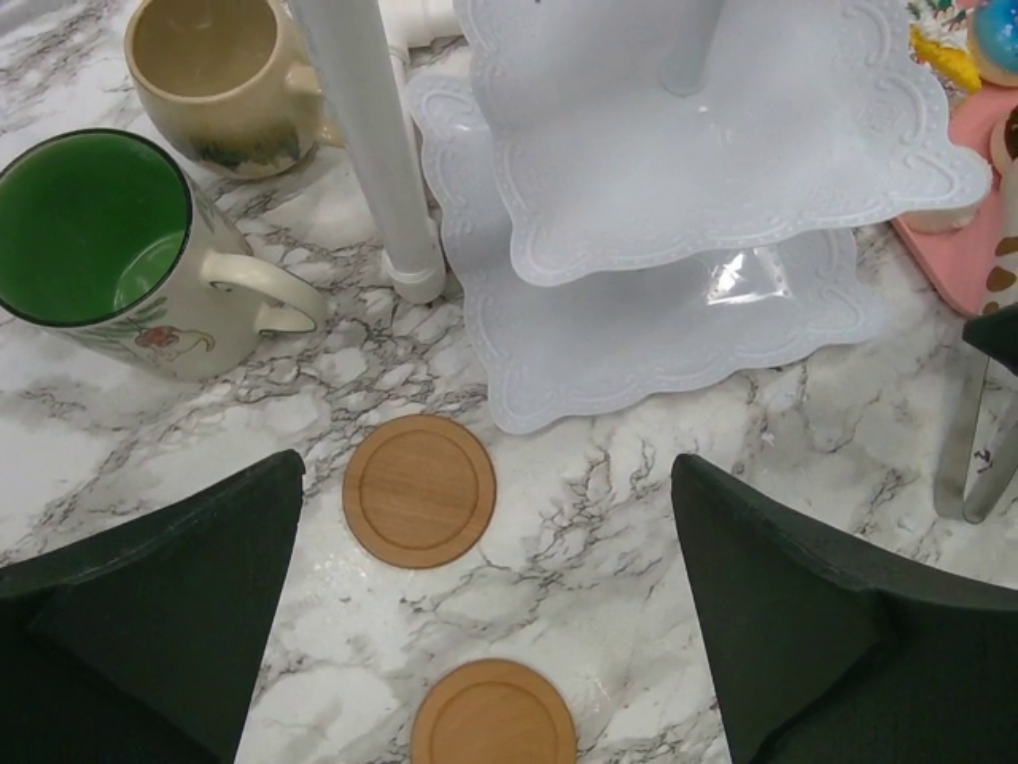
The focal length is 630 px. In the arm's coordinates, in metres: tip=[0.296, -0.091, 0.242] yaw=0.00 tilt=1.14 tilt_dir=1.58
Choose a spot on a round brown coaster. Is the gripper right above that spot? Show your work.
Round brown coaster: at (419, 484)
Where the gripper would land: (505, 522)
Offset right in the image ≈ -0.050 m
Offset up in the image ≈ 0.021 m
Image right, in the arm's axes = (cos(yaw), sin(yaw)) = (cos(0.00), sin(0.00)) = (1.000, 0.000)
Image up, in the arm's axes = (-sin(yaw), cos(yaw)) = (0.000, 1.000)
Move = offset right × image right + offset up × image up = -0.050 × (1.000, 0.000) + 0.021 × (0.000, 1.000) = (-0.050, 0.021) m
Goal = tip + move = (0.296, -0.091) + (-0.050, 0.021) = (0.246, -0.070) m
Length of the move = √((-0.050)² + 0.021²) = 0.054 m
Lined up (within 0.02 m)? 0.054 ≥ 0.02, so no
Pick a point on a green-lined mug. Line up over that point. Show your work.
Green-lined mug: at (121, 261)
Where the gripper would land: (505, 522)
Offset right in the image ≈ -0.236 m
Offset up in the image ≈ 0.153 m
Image right, in the arm's axes = (cos(yaw), sin(yaw)) = (cos(0.00), sin(0.00)) = (1.000, 0.000)
Image up, in the arm's axes = (-sin(yaw), cos(yaw)) = (0.000, 1.000)
Move = offset right × image right + offset up × image up = -0.236 × (1.000, 0.000) + 0.153 × (0.000, 1.000) = (-0.236, 0.153) m
Goal = tip + move = (0.296, -0.091) + (-0.236, 0.153) = (0.060, 0.062) m
Length of the move = √((-0.236)² + 0.153²) = 0.281 m
Lined up to begin with (within 0.02 m)? 0.281 ≥ 0.02, so no
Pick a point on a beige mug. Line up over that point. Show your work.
Beige mug: at (220, 70)
Where the gripper would land: (505, 522)
Offset right in the image ≈ -0.178 m
Offset up in the image ≈ 0.271 m
Image right, in the arm's axes = (cos(yaw), sin(yaw)) = (cos(0.00), sin(0.00)) = (1.000, 0.000)
Image up, in the arm's axes = (-sin(yaw), cos(yaw)) = (0.000, 1.000)
Move = offset right × image right + offset up × image up = -0.178 × (1.000, 0.000) + 0.271 × (0.000, 1.000) = (-0.178, 0.271) m
Goal = tip + move = (0.296, -0.091) + (-0.178, 0.271) = (0.118, 0.180) m
Length of the move = √((-0.178)² + 0.271²) = 0.324 m
Lined up to begin with (within 0.02 m)? 0.324 ≥ 0.02, so no
